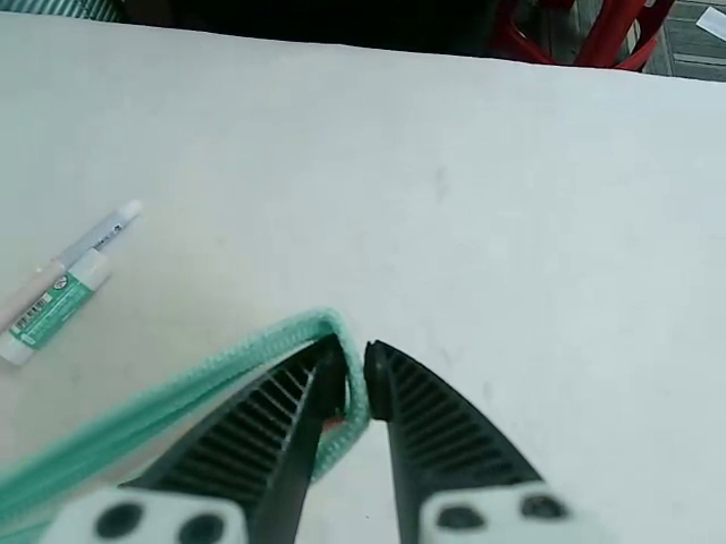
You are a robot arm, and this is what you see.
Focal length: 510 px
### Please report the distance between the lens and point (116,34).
39.5cm

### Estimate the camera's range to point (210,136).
36.8cm

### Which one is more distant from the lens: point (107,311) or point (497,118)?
point (497,118)

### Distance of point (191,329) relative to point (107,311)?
5.5cm

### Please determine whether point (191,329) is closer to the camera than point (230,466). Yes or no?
no

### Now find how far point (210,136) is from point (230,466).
31.9cm

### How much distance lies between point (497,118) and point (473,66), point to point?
4.8cm

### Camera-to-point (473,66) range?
38.8cm

